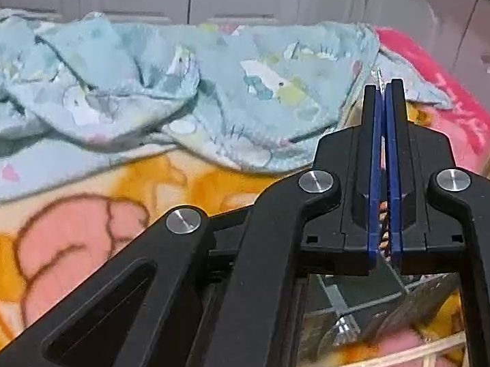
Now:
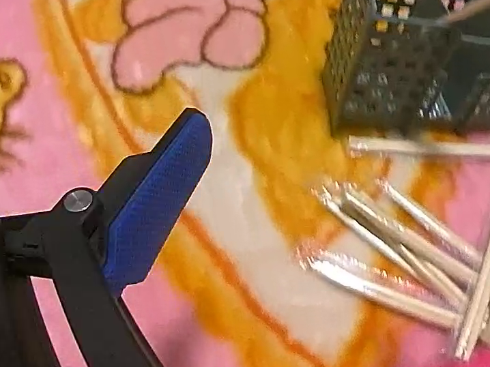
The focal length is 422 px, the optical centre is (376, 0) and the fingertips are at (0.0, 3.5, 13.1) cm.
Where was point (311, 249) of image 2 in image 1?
out of view
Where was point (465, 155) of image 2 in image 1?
out of view
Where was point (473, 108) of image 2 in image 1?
[382, 320]
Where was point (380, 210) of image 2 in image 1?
out of view
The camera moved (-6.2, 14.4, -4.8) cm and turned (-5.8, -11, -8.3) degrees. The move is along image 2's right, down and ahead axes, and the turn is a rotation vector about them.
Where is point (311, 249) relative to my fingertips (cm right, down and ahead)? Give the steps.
Same point in image 1: out of view, so can't triangulate
Depth ≈ 21.7 cm
Right of the camera ≈ -3.9 cm
Down from the camera ≈ 14.8 cm
Offset = (right, down, depth) - fingertips = (-3.9, 14.8, 21.7) - (0.0, 3.5, 13.1) = (-3.9, 11.3, 8.6) cm
Between the fingers? no
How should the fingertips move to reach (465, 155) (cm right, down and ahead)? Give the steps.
Same point in image 1: out of view, so can't triangulate
Depth ≈ 31.4 cm
Right of the camera ≈ 7.1 cm
Down from the camera ≈ 12.4 cm
Offset = (right, down, depth) - fingertips = (7.1, 12.4, 31.4) - (0.0, 3.5, 13.1) = (7.1, 8.9, 18.3) cm
Between the fingers? no
